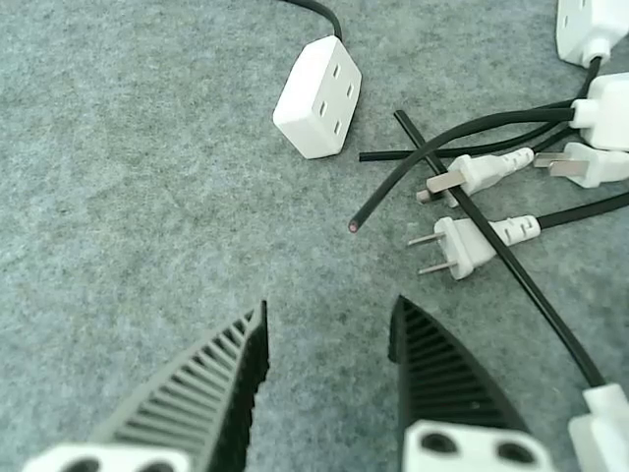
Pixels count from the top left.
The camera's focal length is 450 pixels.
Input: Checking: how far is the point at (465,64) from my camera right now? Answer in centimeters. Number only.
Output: 19.2
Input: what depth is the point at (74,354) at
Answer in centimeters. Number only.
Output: 15.7
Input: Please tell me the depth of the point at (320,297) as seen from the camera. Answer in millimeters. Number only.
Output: 161
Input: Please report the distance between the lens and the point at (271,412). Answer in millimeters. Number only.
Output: 151
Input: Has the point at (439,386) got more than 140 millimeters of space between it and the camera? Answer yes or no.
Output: no
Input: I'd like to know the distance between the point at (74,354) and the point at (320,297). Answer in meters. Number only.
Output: 0.089
